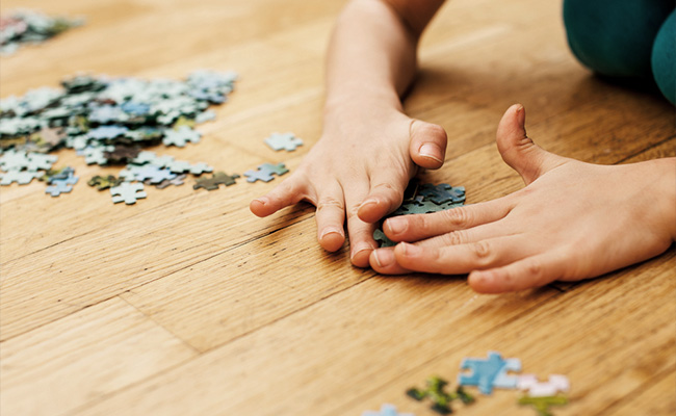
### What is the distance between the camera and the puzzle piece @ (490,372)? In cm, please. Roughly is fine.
42

